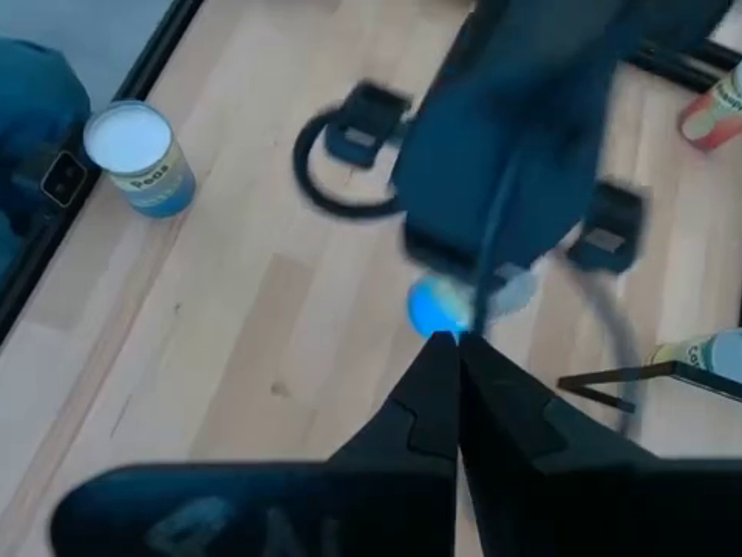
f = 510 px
The straight-line distance between the gripper tips and the can at (130, 141) is 41.9 centimeters.
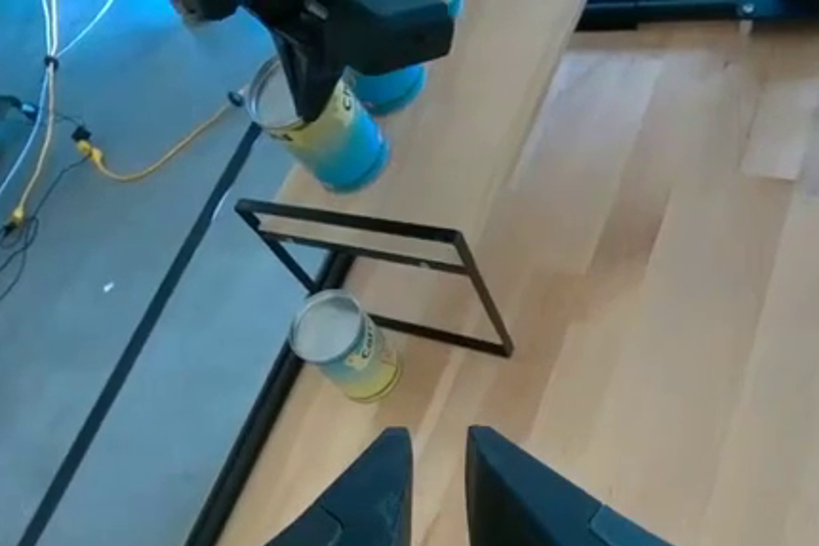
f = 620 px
The straight-line distance between the gripper tips and the blue can at (336, 143) is 38.2 centimeters.
